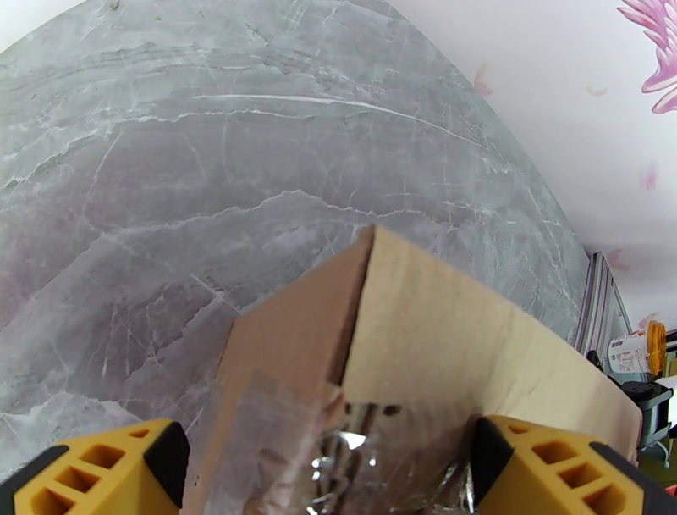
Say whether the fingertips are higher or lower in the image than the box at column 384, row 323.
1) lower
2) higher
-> 1) lower
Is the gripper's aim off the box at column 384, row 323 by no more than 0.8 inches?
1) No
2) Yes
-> 1) No
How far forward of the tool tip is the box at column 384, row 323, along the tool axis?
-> 0.006 metres
